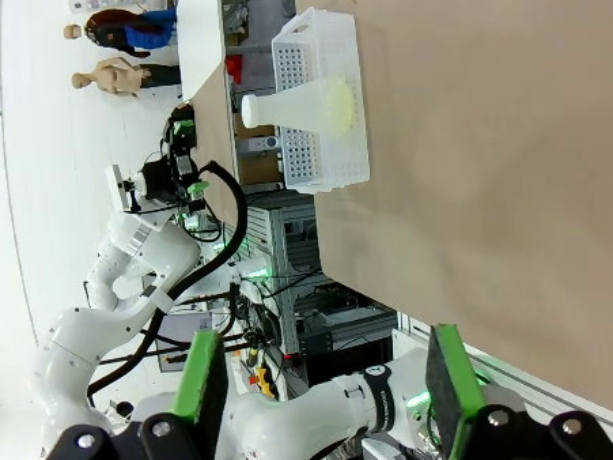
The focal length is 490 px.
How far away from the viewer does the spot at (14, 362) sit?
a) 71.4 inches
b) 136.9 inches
b
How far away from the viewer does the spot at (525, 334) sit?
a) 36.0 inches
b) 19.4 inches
b
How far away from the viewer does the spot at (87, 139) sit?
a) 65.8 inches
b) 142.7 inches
b
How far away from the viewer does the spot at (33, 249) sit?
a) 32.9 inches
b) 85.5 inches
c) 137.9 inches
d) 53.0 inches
c
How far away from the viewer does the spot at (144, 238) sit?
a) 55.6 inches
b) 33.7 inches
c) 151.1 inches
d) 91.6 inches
b
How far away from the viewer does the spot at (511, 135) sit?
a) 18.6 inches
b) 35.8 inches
a
